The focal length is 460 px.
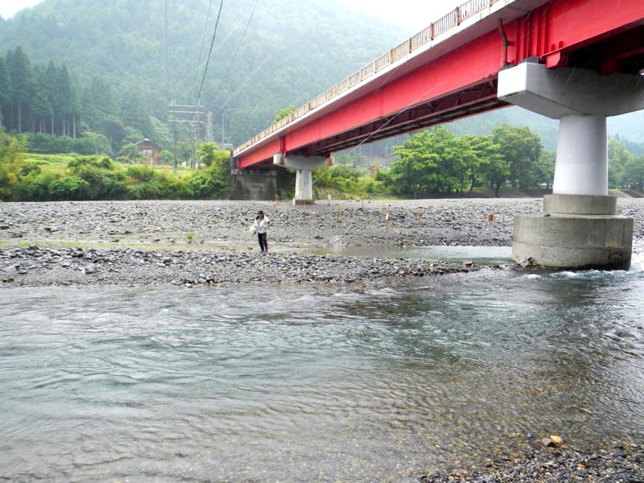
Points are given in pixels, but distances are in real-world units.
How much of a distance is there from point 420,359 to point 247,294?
5701 mm

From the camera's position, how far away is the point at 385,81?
25.7 metres

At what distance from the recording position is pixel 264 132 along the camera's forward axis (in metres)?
52.7

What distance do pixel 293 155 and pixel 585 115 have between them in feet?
118

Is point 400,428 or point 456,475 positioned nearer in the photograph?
point 456,475

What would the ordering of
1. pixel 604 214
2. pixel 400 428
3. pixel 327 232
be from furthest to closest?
pixel 327 232
pixel 604 214
pixel 400 428

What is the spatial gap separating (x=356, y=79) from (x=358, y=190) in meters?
50.2

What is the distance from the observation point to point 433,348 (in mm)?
7703

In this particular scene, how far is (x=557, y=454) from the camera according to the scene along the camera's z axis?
448 cm

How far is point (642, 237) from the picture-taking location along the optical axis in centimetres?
2564

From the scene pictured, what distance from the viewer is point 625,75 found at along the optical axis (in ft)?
55.4

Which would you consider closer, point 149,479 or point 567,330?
point 149,479

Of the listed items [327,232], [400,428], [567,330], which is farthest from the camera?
[327,232]

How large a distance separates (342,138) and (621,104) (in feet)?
78.7

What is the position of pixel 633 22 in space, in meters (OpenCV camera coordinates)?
(8.17, -5.74, 12.01)

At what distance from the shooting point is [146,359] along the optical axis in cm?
712

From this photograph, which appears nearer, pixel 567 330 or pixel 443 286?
pixel 567 330

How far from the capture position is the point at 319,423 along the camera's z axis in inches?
203

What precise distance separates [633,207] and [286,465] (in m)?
48.3

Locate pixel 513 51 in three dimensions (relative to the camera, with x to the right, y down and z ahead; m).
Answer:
(7.05, -6.96, 16.83)

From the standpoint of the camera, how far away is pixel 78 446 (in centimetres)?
466

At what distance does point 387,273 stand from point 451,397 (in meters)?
8.91

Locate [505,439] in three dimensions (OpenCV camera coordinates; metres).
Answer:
(1.91, 2.07, 4.78)
